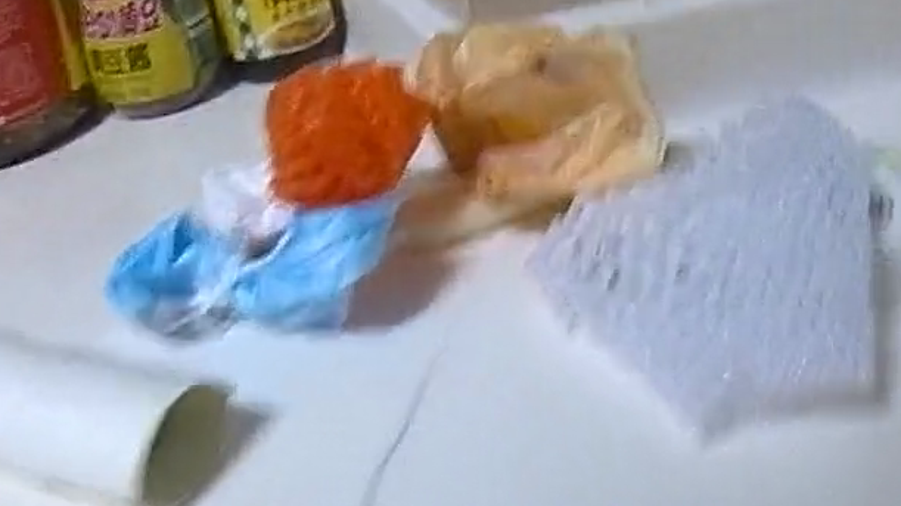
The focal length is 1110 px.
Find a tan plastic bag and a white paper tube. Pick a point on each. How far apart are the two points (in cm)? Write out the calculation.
Tan plastic bag: at (547, 114), depth ≈ 36.2 cm
White paper tube: at (47, 413), depth ≈ 30.8 cm
Difference across the image ≈ 17.9 cm
Depth difference = 36.2 − 30.8 = 5.4 cm
Total distance = √(difference across the image² + depth difference²) = √(17.9² + 5.4²) = 18.7 cm
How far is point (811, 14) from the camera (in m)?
0.448
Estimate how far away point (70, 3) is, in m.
0.522
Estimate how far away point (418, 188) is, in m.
0.406
